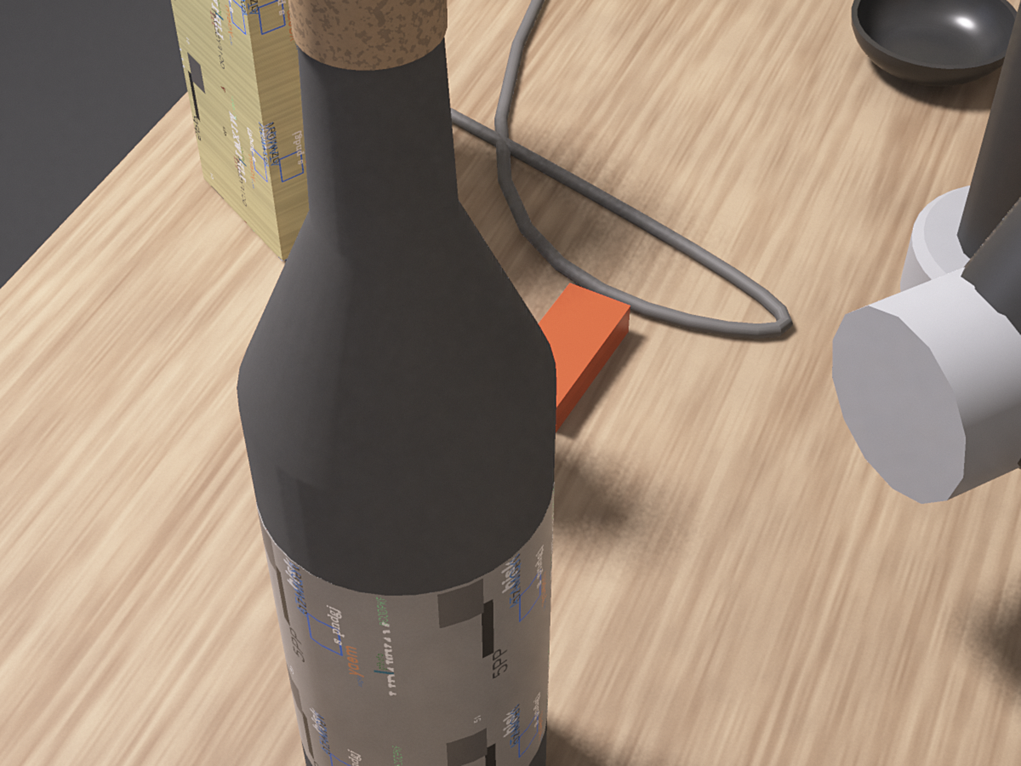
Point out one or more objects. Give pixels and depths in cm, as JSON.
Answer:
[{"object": "bowl", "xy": [934, 37], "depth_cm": 78.4}]

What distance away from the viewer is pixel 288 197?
65.5 cm

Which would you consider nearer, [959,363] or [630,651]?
[959,363]

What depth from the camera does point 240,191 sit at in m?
0.681

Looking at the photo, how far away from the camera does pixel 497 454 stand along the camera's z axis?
0.352m

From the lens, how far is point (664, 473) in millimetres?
595

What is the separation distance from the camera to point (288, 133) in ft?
2.080

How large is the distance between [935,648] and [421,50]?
1.094 ft

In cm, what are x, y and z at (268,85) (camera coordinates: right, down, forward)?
(-9.4, -11.6, 61.3)

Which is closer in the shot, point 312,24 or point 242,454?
point 312,24

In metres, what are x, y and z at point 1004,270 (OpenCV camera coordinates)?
(0.143, -0.033, 0.456)

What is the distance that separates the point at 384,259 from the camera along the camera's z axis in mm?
325

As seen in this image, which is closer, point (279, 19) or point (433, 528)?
point (433, 528)

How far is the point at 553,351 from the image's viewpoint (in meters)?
0.619

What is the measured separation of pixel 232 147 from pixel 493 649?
13.01 inches

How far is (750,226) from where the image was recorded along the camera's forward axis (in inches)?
27.27

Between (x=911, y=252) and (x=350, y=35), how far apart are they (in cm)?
40.1

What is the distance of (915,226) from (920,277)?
25 millimetres
